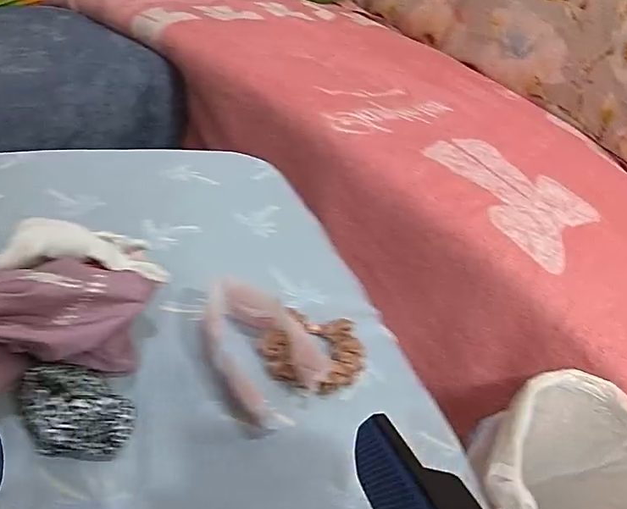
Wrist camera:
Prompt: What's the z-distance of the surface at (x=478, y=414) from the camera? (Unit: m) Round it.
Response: 0.54 m

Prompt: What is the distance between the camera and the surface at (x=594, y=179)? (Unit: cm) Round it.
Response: 80 cm

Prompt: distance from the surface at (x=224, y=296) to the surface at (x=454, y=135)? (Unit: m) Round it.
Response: 0.47 m

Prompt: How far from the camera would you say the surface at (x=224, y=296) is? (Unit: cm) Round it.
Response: 36 cm

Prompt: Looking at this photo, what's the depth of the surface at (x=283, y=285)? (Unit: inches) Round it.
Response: 16 in

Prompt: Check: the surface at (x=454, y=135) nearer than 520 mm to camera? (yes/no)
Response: no

